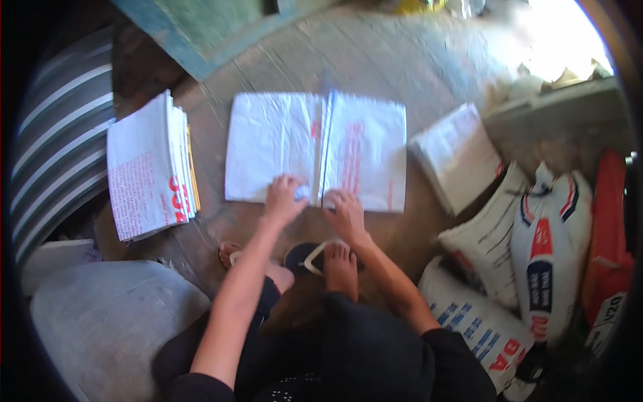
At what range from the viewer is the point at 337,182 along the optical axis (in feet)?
1.947

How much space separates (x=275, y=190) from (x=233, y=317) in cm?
32.9

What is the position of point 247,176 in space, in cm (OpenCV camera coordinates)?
(-22.5, -8.2, 56.0)

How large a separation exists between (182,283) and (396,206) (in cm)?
71.8

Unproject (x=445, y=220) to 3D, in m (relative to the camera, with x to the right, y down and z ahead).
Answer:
(0.393, 0.052, 0.592)

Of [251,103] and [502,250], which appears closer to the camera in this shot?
[502,250]

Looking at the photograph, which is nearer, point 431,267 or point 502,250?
point 502,250

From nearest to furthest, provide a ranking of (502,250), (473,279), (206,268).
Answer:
(502,250), (473,279), (206,268)

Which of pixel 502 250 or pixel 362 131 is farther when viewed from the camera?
pixel 362 131

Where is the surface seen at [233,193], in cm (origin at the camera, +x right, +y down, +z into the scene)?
(-27.1, -3.4, 56.0)

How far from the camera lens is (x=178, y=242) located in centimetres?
57.0

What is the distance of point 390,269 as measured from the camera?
42.4cm

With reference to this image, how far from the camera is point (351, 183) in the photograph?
592mm

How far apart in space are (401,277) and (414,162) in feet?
1.197

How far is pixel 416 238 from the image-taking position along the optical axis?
24.41 inches

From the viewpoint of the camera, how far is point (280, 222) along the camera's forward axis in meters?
0.461

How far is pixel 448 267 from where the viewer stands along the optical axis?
55.8 centimetres

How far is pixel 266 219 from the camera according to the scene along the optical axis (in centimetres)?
45.2

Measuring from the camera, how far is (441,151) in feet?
1.805

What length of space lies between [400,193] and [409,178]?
66 mm

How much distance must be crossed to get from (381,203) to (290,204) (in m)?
0.267

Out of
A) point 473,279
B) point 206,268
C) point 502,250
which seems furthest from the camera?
point 206,268

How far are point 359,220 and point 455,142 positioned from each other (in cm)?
42.0
